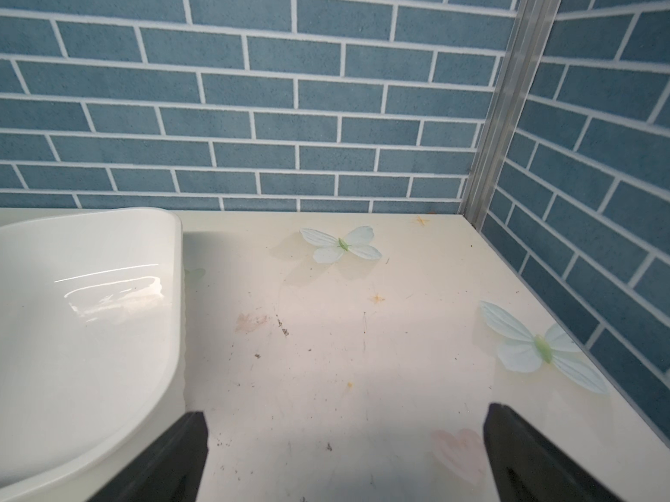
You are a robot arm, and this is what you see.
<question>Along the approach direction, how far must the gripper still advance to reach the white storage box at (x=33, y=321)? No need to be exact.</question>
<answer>Around 15 centimetres</answer>
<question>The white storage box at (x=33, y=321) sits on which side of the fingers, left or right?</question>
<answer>Left</answer>
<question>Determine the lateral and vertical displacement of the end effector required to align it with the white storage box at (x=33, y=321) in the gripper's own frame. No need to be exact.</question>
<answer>28 centimetres left, 8 centimetres down</answer>
